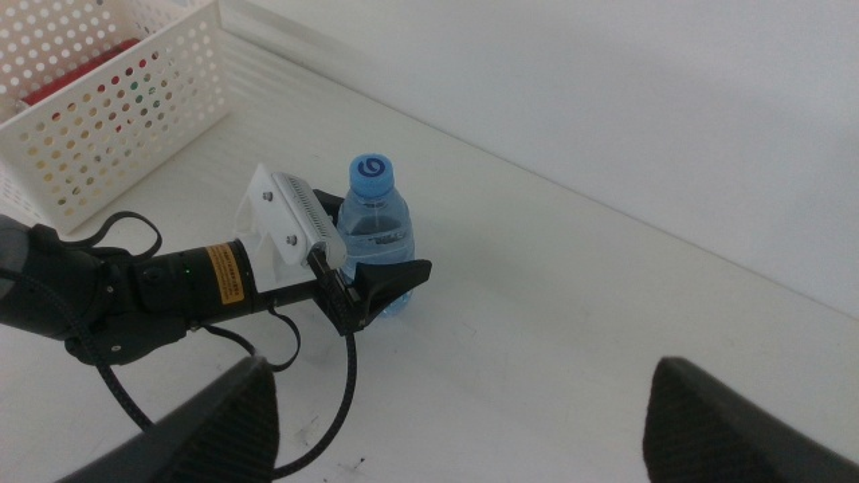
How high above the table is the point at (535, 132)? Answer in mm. 55 millimeters
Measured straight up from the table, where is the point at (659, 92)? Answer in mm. 156 millimeters
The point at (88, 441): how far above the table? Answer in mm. 0 millimeters
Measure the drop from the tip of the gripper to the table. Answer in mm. 372 millimeters
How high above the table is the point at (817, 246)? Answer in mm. 68 millimeters
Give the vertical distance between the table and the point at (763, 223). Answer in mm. 67 millimeters
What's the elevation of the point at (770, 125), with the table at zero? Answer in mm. 165 millimeters
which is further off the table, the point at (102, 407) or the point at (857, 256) the point at (857, 256)
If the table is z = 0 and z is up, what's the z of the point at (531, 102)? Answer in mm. 90 millimeters
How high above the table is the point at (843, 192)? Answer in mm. 133 millimeters
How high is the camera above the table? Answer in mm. 484 millimeters
